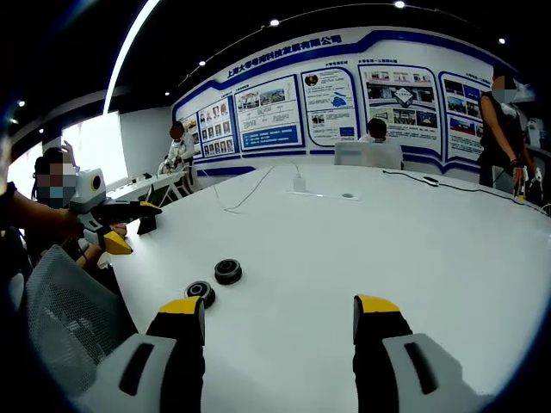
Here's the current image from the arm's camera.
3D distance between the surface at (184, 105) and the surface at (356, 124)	3.56 meters.
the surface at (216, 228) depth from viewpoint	0.44 meters.
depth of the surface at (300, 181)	0.61 meters.
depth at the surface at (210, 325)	0.18 meters.
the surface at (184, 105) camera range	3.15 meters.
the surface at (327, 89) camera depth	1.82 meters.
